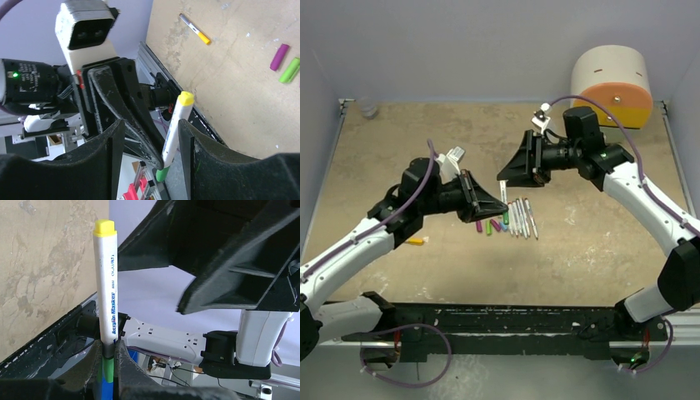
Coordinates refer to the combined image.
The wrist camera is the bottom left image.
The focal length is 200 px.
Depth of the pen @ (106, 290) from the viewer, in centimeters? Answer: 11.6 centimeters
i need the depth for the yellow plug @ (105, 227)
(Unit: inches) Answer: 3.9 inches
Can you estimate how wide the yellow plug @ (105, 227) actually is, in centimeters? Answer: 1.0 centimeters
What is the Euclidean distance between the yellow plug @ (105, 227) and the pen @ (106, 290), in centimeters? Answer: 3.5 centimeters
